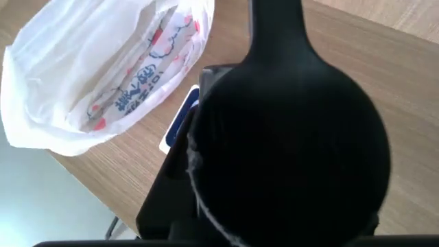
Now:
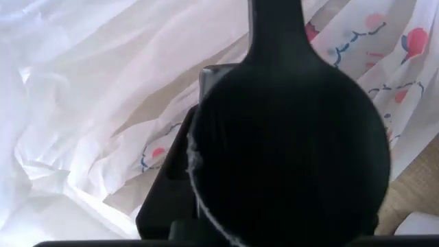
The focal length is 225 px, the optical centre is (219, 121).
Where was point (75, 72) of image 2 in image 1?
[43, 74]
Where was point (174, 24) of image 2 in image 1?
[84, 45]
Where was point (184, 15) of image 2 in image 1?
[87, 40]
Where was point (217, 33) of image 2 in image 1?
[110, 45]
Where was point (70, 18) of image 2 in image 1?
[36, 52]
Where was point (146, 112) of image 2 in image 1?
[86, 92]
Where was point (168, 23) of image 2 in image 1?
[80, 46]
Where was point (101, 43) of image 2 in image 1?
[51, 60]
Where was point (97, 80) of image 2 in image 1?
[54, 78]
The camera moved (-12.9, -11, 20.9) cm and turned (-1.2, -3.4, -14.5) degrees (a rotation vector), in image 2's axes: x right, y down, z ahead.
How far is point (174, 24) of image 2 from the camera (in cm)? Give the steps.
Same point in image 1: (84, 45)
Lens distortion: small
With the camera's turn undone = (84, 45) rotated by (1.2, 3.4, 14.5) degrees = (123, 13)
Shift in x = 123 - 174 = -51 px
Pixels from centre = 123 - 219 = -96 px
Depth = (focal length * move right - pixels from centre * move ahead) / shift = (225 * (-12.9) - (-96) * 20.9) / (-51) = (-2902.5 - (-2006.4)) / (-51) = -896.1 / (-51) = 17.6 cm
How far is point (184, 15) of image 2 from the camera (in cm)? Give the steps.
Same point in image 1: (87, 40)
Lens distortion: small
With the camera's turn undone = (87, 40) rotated by (1.2, 3.4, 14.5) degrees = (127, 9)
Shift in x = 127 - 184 = -57 px
Pixels from centre = 127 - 219 = -92 px
Depth = (focal length * move right - pixels from centre * move ahead) / shift = (225 * (-12.9) - (-92) * 20.9) / (-57) = (-2902.5 - (-1922.8)) / (-57) = -979.7 / (-57) = 17.2 cm
